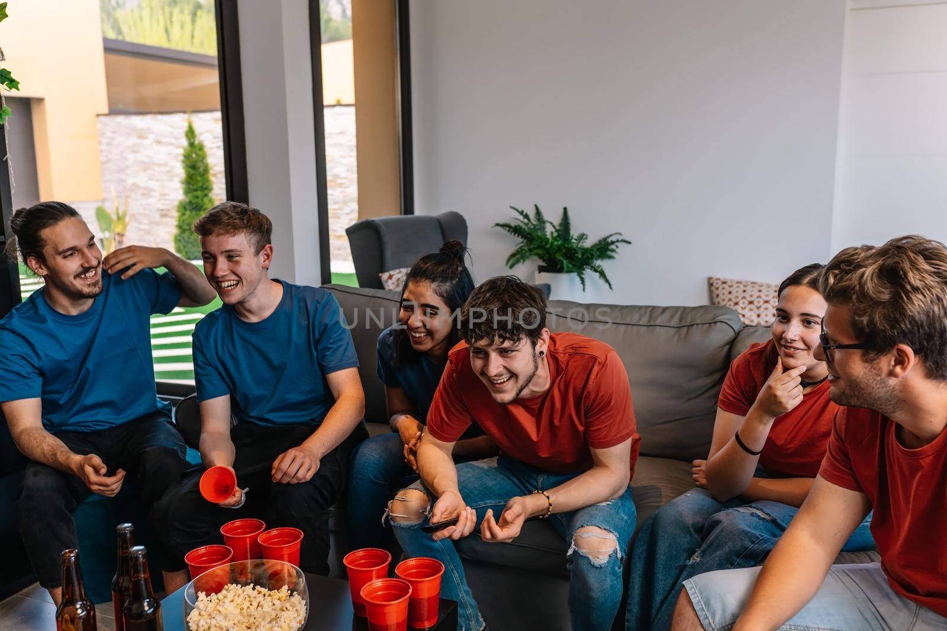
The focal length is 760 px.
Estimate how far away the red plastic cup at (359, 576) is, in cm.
140.7
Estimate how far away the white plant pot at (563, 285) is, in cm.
466.0
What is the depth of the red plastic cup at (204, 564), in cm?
142.1
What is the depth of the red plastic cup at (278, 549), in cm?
147.1
